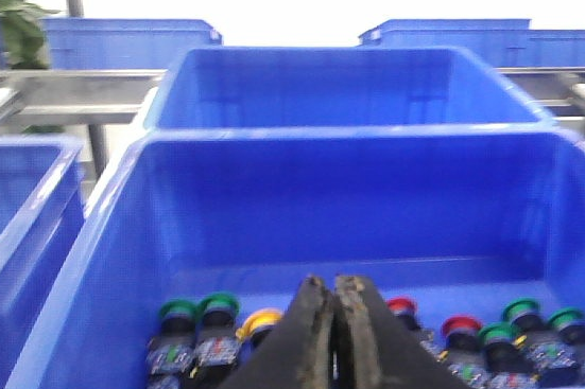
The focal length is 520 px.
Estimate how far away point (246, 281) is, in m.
0.539
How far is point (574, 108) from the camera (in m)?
1.174
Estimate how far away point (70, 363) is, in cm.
28.2
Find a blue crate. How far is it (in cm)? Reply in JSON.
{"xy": [466, 219], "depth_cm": 55.9}
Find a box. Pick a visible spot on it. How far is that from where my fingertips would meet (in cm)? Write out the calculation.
Where the fingertips would meet: pixel (330, 344), depth ≈ 11.6 cm
Box: pixel (236, 89), depth ≈ 77.2 cm
Ahead = object depth - fingertip depth = 77.2 - 11.6 = 65.6 cm
Right of the fingertips ≈ -14.1 cm
Down from the fingertips ≈ -19.0 cm
Straight-line distance = sqrt(ahead^2 + right^2 + down^2) = sqrt(65.6^2 + (-14.1)^2 + (-19.0)^2) = 69.7 cm
